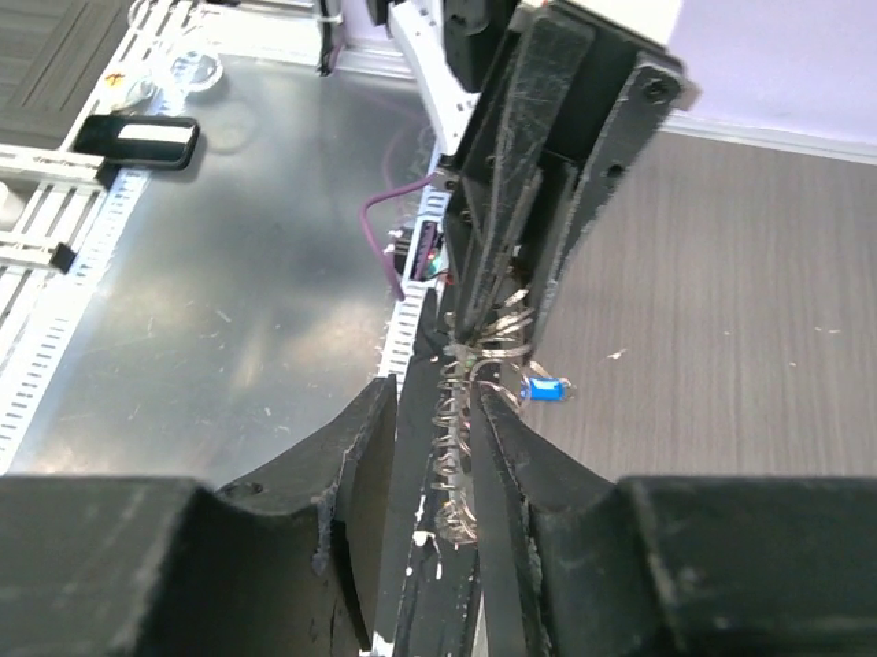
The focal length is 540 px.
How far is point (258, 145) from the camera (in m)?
0.669
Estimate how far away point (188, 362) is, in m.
0.561
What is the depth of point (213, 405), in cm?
54.4
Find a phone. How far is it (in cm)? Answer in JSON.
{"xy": [147, 143], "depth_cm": 65.1}
